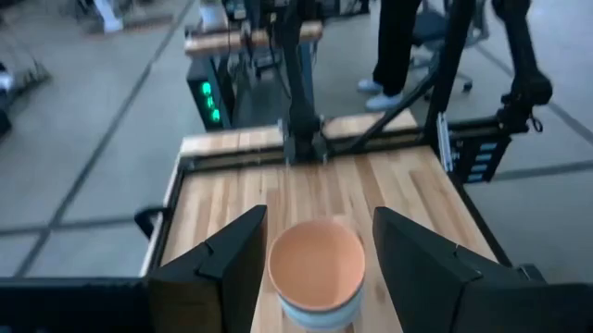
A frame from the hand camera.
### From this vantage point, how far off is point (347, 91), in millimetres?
2819 mm

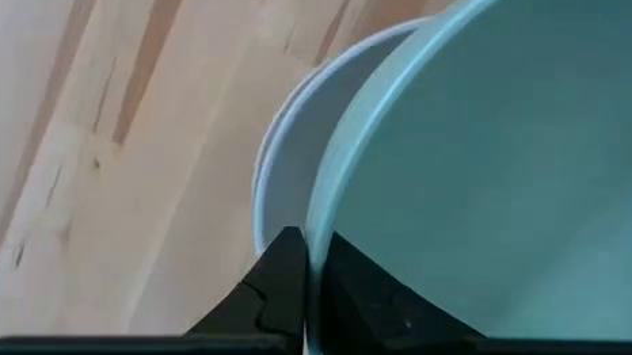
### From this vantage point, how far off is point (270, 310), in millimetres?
66 mm

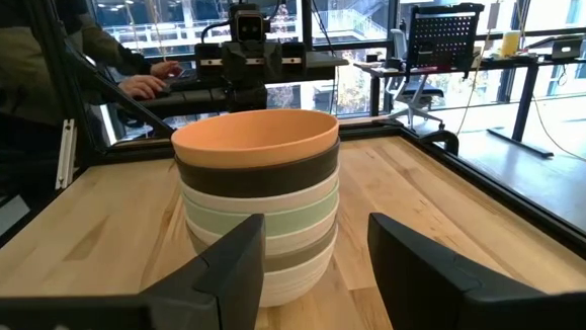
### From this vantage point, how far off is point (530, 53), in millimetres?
2738 mm

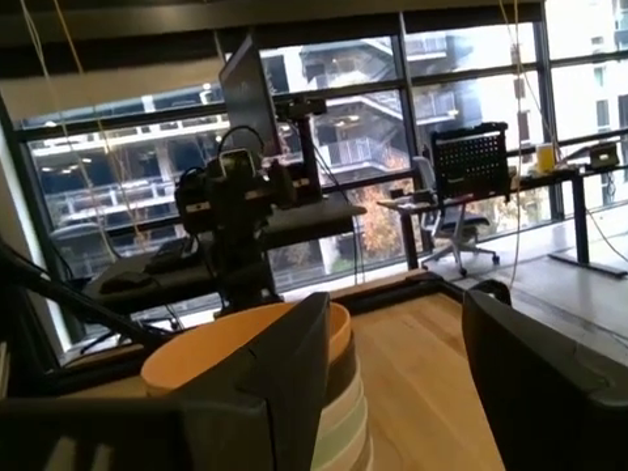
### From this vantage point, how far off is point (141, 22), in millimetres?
3422 mm

